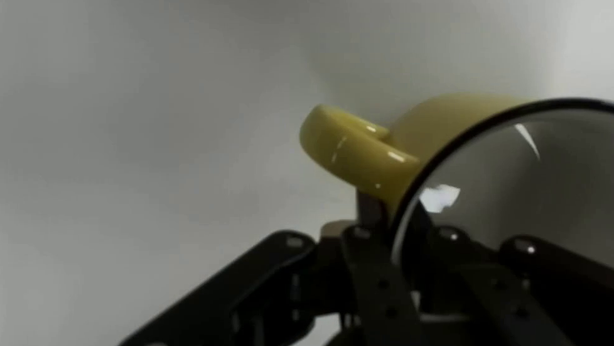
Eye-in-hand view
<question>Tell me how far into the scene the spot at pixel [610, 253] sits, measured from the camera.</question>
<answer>17.7 centimeters.</answer>
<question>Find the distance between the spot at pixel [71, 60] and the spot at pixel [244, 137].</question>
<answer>8.4 centimeters.</answer>
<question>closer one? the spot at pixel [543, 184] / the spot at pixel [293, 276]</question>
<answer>The spot at pixel [293, 276].</answer>
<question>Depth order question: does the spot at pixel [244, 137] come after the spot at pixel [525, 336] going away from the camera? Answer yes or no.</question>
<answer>Yes.</answer>
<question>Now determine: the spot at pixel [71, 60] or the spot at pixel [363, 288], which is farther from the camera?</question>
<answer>The spot at pixel [71, 60].</answer>
